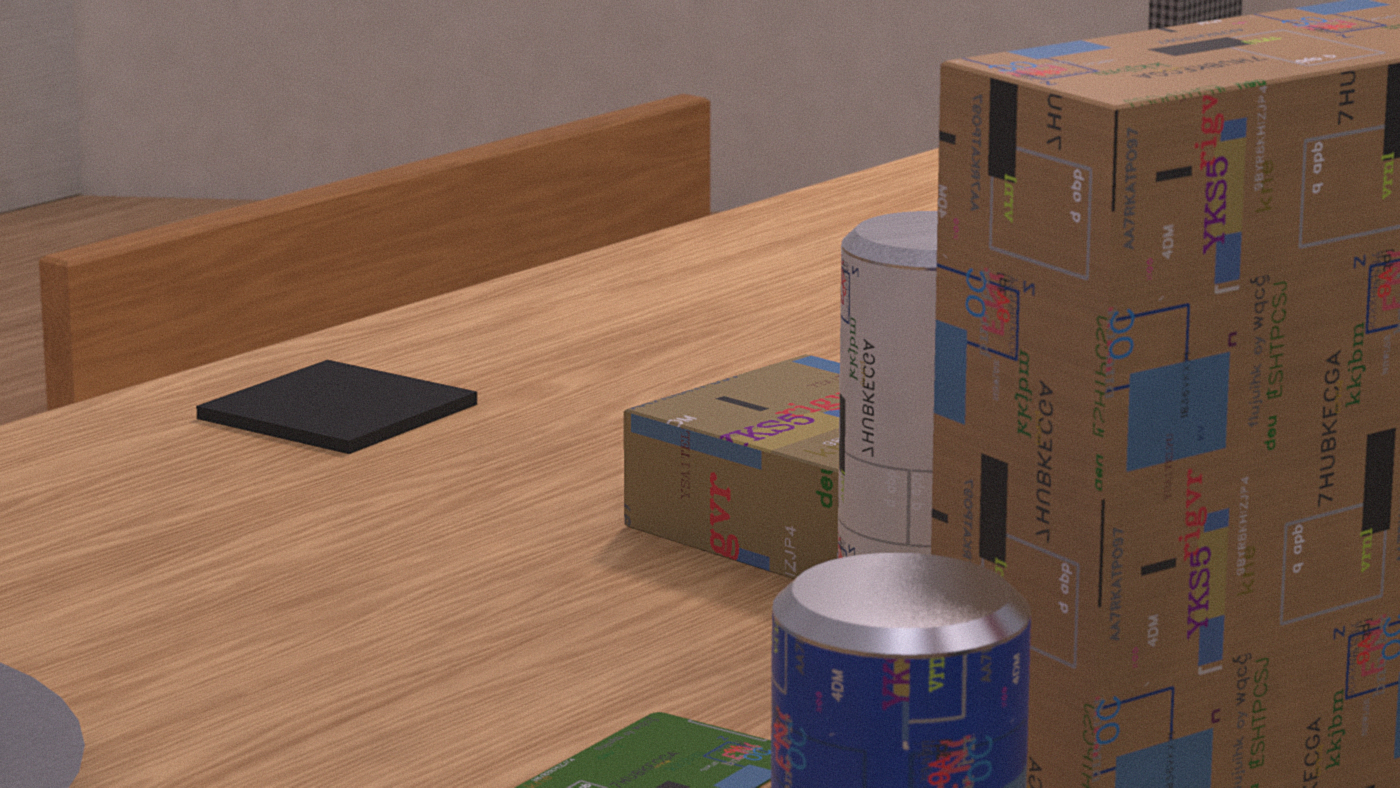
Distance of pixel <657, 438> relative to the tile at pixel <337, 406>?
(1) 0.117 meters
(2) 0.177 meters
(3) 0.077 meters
2
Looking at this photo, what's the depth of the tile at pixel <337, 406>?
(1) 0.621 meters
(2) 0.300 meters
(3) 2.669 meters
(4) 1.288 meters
4
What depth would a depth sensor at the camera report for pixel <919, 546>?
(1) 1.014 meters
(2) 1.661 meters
1
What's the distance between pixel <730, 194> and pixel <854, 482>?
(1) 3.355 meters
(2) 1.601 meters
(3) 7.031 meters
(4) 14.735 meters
1
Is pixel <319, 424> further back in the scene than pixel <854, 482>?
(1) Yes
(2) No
1
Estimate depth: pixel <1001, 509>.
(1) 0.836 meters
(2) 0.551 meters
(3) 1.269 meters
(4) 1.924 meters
1
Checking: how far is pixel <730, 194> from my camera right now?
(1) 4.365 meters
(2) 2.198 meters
1
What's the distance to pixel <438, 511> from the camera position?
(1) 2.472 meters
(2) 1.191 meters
2
